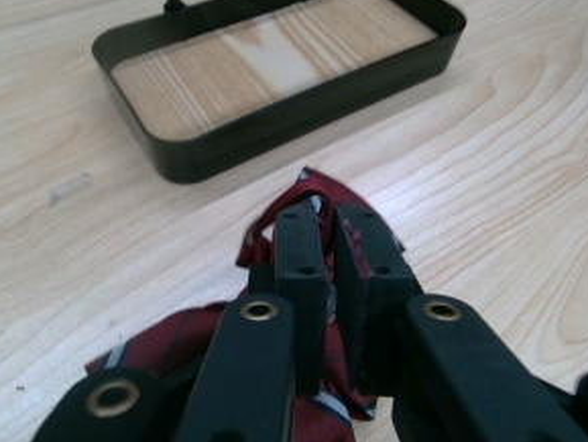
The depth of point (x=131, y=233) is 20 cm.
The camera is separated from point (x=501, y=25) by 31 cm.
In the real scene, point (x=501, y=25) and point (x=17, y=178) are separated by 32 cm, point to point.
